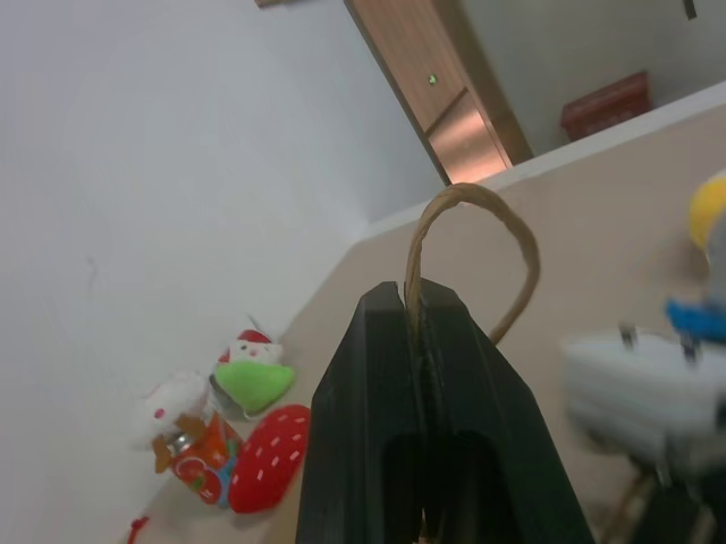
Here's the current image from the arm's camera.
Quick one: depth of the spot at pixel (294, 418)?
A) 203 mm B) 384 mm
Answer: B
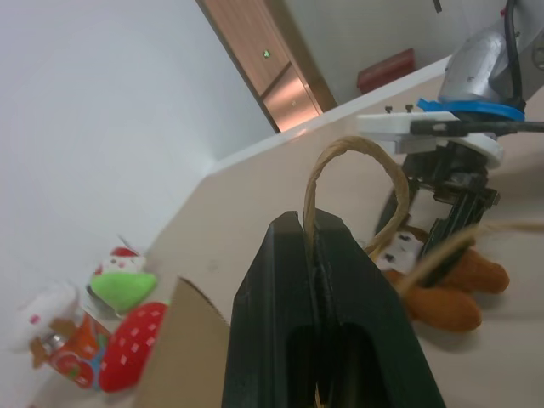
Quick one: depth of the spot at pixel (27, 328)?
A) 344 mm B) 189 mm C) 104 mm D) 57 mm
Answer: A
